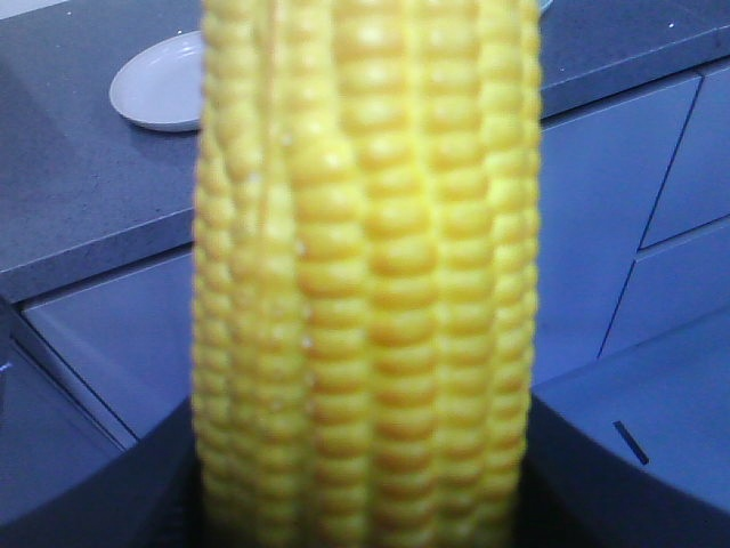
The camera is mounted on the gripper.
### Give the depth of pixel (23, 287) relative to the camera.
21.6 inches

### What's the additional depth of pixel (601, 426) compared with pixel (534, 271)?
45.4 inches

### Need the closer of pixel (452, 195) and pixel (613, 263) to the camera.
pixel (452, 195)

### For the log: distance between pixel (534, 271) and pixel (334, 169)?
1.4 inches

